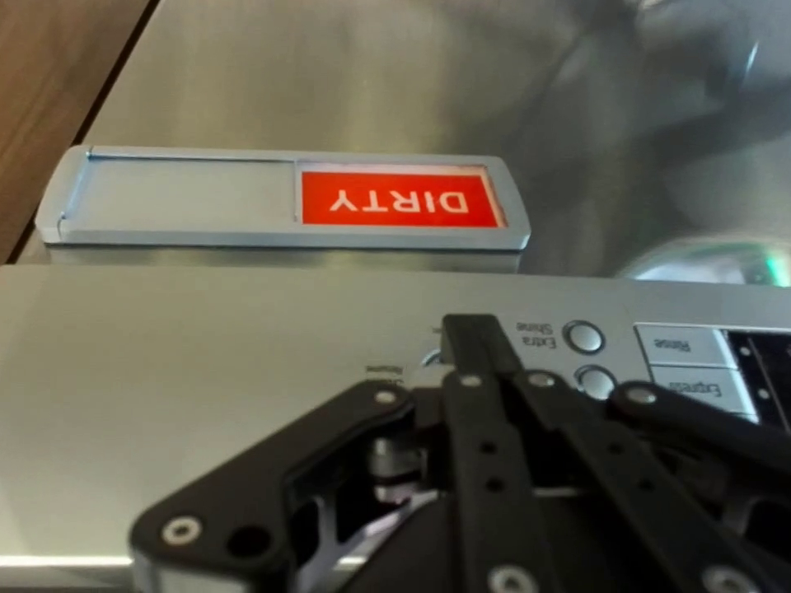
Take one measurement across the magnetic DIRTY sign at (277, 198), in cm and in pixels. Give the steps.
True size: about 18.0 cm
Endpoints: (43, 195), (523, 203)
Apparent size = sqrt((523 - 43)^2 + (203 - 195)^2) = 480 px
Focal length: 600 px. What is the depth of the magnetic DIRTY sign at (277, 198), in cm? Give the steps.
Depth = focal length * true size / apparent size = 600 * 18.0 / 480 = 22.5 cm
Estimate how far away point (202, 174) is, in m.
0.24
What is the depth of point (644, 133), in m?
0.31
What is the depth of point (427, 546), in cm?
8.5
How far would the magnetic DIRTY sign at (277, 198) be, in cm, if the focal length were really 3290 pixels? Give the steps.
Depth = focal length * true size / apparent size = 3290 * 18.0 / 480 = 123.4 cm
